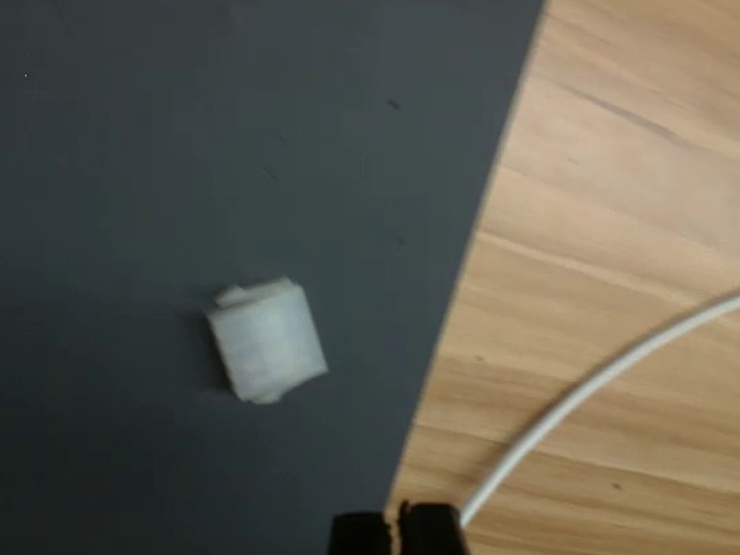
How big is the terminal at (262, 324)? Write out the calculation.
Actual size ≈ 3.2 cm
Edges: (249, 285), (285, 394)
Apparent size = √((285 − 249)² + (394 − 285)²) = 115 px
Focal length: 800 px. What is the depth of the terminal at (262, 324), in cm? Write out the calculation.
Distance from the camera = focal length × actual size ÷ apparent size = 800 × 3.2 ÷ 115 = 22.3 cm
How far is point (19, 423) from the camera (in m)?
0.200
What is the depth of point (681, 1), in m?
0.266
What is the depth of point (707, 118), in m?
0.278
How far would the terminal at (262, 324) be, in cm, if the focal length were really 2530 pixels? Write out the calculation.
Distance from the camera = focal length × actual size ÷ apparent size = 2530 × 3.2 ÷ 115 = 70.4 cm
